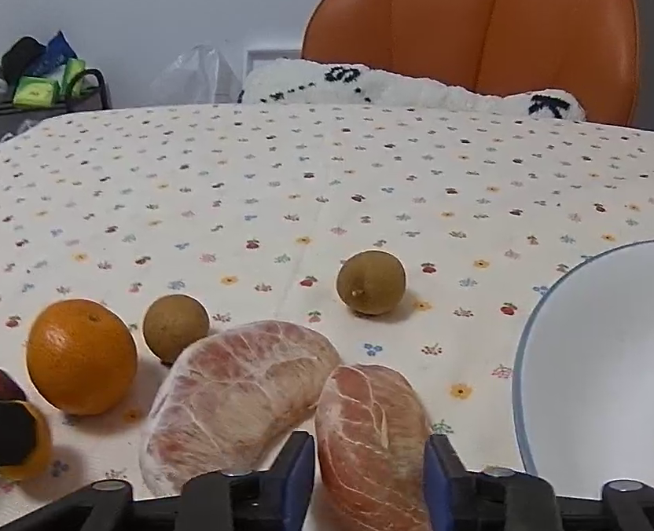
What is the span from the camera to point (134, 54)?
1752 mm

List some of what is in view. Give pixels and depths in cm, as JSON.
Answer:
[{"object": "pomelo wedge", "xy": [376, 468], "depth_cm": 15.4}]

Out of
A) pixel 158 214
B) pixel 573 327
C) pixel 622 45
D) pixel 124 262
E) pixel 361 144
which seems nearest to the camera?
pixel 573 327

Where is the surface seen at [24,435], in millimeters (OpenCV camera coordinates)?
(-87, 46, 147)

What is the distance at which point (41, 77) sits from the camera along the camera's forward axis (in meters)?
1.688

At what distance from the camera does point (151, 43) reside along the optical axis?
172.3 centimetres

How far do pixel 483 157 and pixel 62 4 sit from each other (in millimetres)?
1821

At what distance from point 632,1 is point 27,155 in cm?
66.6

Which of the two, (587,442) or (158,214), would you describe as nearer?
(587,442)

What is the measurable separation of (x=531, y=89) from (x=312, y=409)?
63.8 cm

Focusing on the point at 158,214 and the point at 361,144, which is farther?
the point at 361,144

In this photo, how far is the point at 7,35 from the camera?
176.6 centimetres

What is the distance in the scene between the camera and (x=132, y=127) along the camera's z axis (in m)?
0.476

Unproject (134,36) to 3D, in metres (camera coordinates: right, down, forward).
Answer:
(-0.624, -0.737, 1.717)

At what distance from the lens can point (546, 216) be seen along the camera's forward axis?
0.309 m

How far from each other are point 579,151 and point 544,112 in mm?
238

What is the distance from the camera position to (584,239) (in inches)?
11.49

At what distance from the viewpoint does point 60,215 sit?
342 mm
